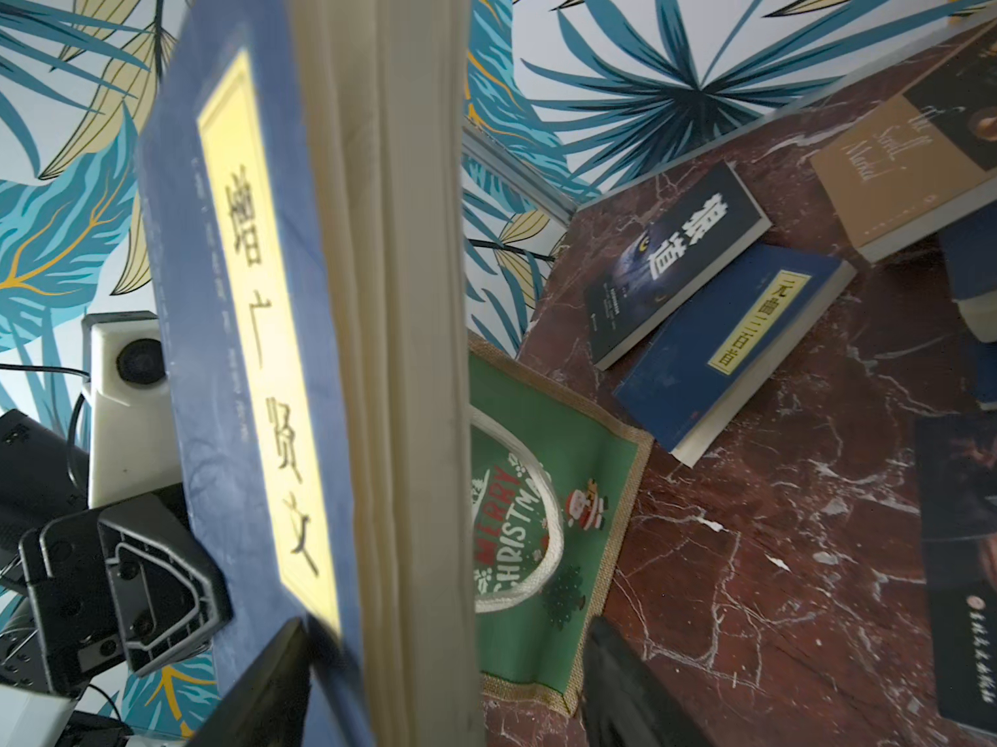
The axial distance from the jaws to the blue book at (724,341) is 0.311 m.
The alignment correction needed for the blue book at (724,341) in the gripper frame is 0.252 m right and 0.056 m down.
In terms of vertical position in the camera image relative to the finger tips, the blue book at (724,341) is further up.
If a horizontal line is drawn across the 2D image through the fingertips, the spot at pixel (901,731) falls below it.
